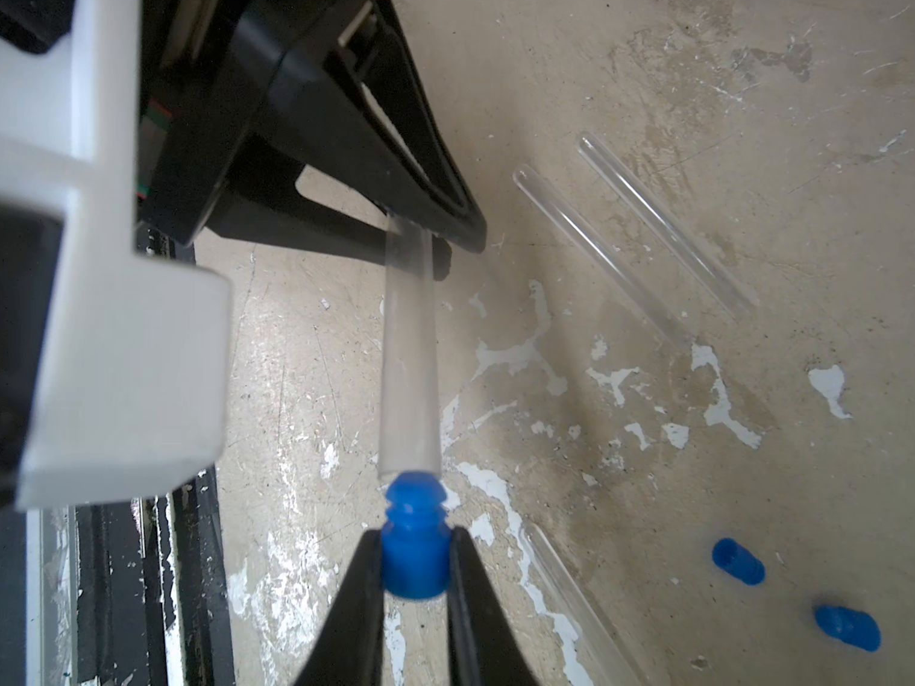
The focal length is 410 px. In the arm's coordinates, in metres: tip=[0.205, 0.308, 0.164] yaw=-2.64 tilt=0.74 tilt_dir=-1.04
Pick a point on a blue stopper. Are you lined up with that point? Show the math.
Blue stopper: pixel (413, 551)
Going straight down, the gripper lands at: (412, 554)
Offset right in the image ≈ 0.001 m
Offset up in the image ≈ 0.003 m
Image right, in the arm's axes = (cos(yaw), sin(yaw)) = (cos(-2.64), sin(-2.64)) = (-0.877, -0.481)
Image up, in the arm's axes = (-sin(yaw), cos(yaw)) = (0.481, -0.877)
Move = offset right × image right + offset up × image up = 0.001 × (-0.877, -0.481) + 0.003 × (0.481, -0.877) = (0.001, -0.003) m
New position = tip + move = (0.205, 0.308) + (0.001, -0.003) = (0.206, 0.305) m
Distance to move = √(0.001² + (-0.003)²) = 0.003 m
Lined up (within 0.02 m)? 0.003 < 0.02, so yes
